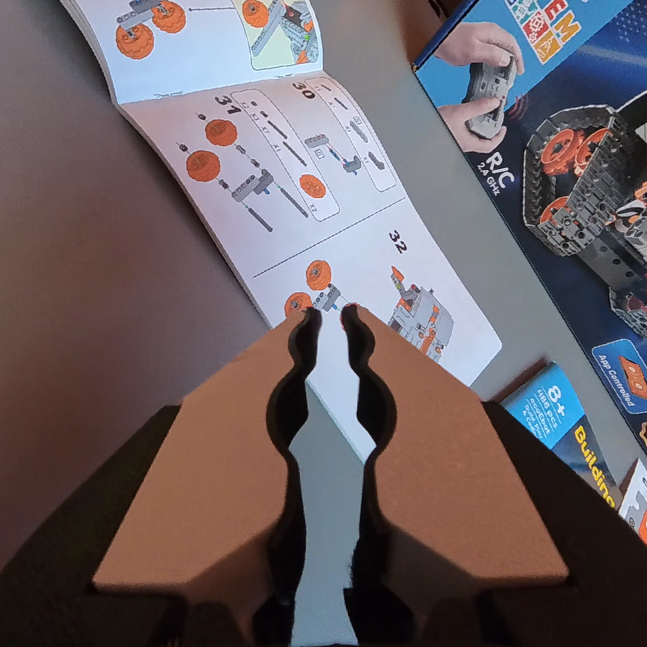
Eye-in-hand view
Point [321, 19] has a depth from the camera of 11.5in.
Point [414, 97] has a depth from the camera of 12.4in.
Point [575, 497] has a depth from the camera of 2.9in.
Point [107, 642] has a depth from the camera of 2.2in.
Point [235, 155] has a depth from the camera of 8.2in.
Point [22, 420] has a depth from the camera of 5.5in.
